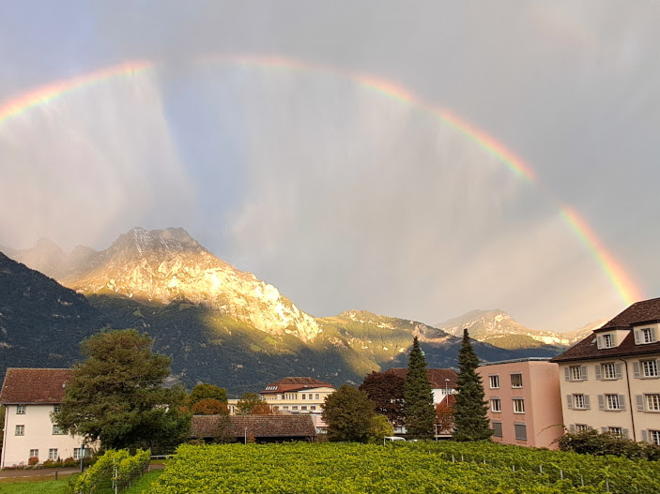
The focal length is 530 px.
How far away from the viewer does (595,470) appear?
24714 millimetres

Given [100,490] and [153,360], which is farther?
[153,360]

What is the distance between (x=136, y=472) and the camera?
3267cm

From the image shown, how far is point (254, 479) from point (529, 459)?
17.4 metres

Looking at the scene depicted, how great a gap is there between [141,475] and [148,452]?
529 cm

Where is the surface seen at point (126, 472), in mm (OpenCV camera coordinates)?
(-11403, 12631, 28119)

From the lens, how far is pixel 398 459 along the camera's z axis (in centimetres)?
3031

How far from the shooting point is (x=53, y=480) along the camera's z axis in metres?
39.2

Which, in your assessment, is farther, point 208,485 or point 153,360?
point 153,360

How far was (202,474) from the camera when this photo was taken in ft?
71.6

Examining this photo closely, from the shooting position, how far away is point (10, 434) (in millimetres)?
49788

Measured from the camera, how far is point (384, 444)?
46.7m

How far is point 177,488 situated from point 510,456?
21.6m

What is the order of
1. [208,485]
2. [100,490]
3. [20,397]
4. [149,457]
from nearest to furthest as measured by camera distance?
[208,485]
[100,490]
[149,457]
[20,397]

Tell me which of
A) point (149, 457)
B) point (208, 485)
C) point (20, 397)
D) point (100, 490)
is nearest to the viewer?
point (208, 485)

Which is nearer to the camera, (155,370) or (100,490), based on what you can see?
(100,490)

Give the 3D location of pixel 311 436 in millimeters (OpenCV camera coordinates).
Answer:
(-2680, 23615, 66048)

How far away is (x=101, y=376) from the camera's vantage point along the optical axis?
44069 mm

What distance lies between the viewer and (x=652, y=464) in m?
26.4

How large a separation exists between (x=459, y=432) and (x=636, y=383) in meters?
18.1

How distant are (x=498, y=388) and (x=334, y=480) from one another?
144 feet

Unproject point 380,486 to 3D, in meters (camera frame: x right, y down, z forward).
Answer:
(1.64, 8.32, 18.79)

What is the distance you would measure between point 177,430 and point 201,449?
54.2ft
